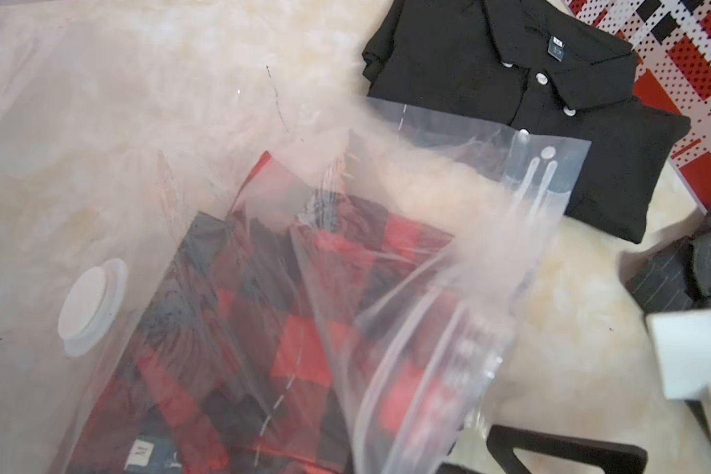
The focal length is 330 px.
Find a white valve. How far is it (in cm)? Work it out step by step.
Pixel: (91, 304)
Edge pixels: (68, 293), (114, 318)
Size in the image = √((114 − 68)² + (318 − 293)²) = 52 px
Real size ≈ 3.2 cm
Depth = focal length × real size / size in the image = 330 × 3.2 / 52 = 20.3 cm
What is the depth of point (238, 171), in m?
0.254
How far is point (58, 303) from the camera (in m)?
0.206
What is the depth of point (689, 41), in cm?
36.3
